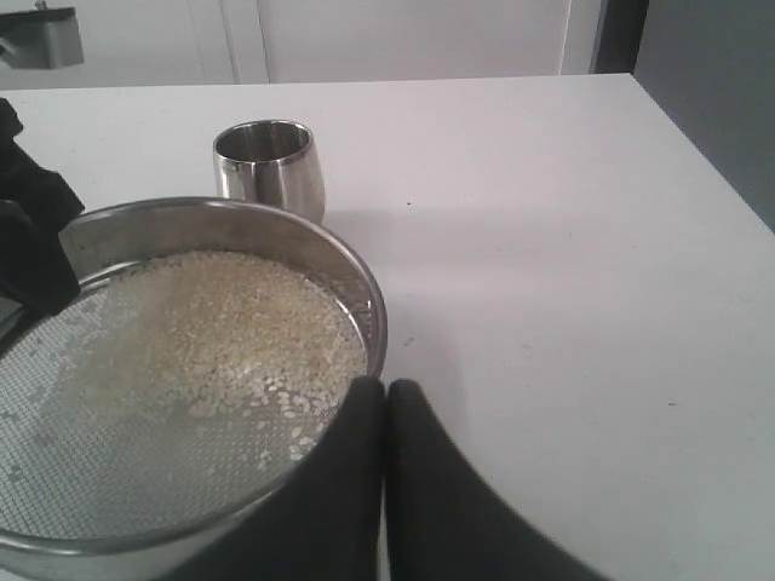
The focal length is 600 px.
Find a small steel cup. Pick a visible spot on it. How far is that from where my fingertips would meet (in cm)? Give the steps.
Where the fingertips would meet: at (383, 423), depth ≈ 12.0 cm
Small steel cup: at (268, 164), depth ≈ 38.6 cm
Forward = object depth - fingertip depth = 38.6 - 12.0 = 26.6 cm
Right of the fingertips ≈ -7.6 cm
Down from the fingertips ≈ -9.7 cm
Straight-line distance = √(forward² + right² + down²) = √(26.6² + (-7.6)² + (-9.7)²) = 29.3 cm
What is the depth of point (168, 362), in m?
0.271
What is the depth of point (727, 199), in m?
0.472
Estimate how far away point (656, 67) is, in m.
0.906
